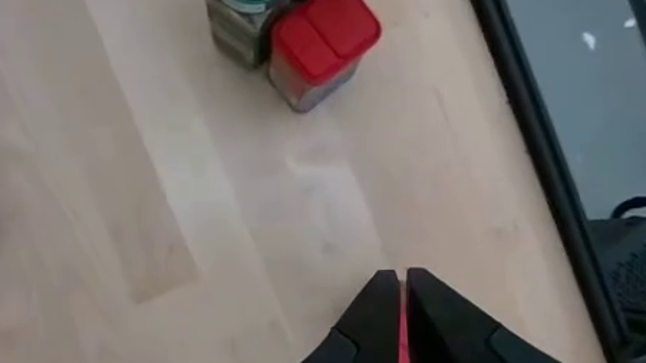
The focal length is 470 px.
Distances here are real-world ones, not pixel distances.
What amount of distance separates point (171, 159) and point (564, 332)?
0.365 metres

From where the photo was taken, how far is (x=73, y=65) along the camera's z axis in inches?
13.85

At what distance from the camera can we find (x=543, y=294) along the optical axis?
15.57 inches

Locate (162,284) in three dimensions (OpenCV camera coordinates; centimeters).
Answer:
(-11.8, 7.7, 34.6)

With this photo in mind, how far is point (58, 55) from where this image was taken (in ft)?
1.151

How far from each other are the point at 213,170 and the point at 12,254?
0.487 ft

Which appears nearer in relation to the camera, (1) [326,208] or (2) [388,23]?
(1) [326,208]

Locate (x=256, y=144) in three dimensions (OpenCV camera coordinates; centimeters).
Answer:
(-5.1, -2.9, 36.8)

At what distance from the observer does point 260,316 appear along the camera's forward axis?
0.355 meters

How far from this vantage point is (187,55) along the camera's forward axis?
366mm

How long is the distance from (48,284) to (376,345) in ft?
1.106

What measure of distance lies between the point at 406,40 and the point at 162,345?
0.311 m

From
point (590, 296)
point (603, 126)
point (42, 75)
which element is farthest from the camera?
point (603, 126)

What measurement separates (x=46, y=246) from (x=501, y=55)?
389 mm

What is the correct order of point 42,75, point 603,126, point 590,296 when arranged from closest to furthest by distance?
point 42,75, point 590,296, point 603,126

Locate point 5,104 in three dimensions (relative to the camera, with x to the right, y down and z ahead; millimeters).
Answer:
(-223, -54, 342)

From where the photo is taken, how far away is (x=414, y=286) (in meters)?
0.098

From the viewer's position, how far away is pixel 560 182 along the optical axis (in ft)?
1.293

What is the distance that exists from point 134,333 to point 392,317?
31.4 centimetres

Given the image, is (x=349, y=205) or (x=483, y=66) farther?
(x=483, y=66)

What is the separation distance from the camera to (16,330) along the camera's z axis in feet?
1.073

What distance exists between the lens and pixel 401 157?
0.387 meters

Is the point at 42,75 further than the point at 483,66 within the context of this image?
No
